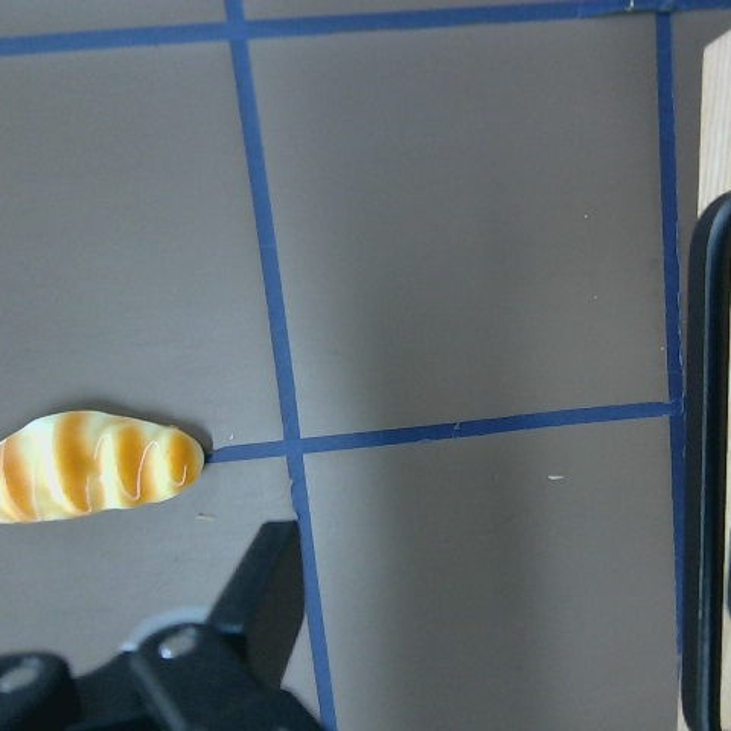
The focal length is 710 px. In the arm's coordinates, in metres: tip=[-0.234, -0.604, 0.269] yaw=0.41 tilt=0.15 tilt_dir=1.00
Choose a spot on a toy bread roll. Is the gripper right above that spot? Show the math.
Toy bread roll: pixel (73, 463)
Going straight down, the gripper lands at: (438, 371)
Error right in the image ≈ -0.202 m
Error up in the image ≈ -0.042 m
Image right, in the arm's axes = (cos(yaw), sin(yaw)) = (cos(0.41), sin(0.41)) = (0.917, 0.399)
Image up, in the arm's axes = (-sin(yaw), cos(yaw)) = (-0.399, 0.917)
Move = error right · image right + error up · image up = -0.202 · (0.917, 0.399) + (-0.042) · (-0.399, 0.917) = (-0.168, -0.119) m
New position = tip + move = (-0.234, -0.604) + (-0.168, -0.119) = (-0.402, -0.723) m
Distance to move = √((-0.168)² + (-0.119)²) = 0.206 m
Lined up (within 0.02 m)? 0.206 ≥ 0.02, so no
